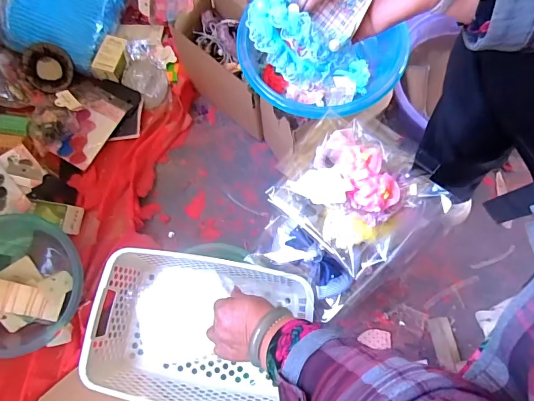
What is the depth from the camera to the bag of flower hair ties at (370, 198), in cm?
46.6
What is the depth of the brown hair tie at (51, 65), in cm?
78.4
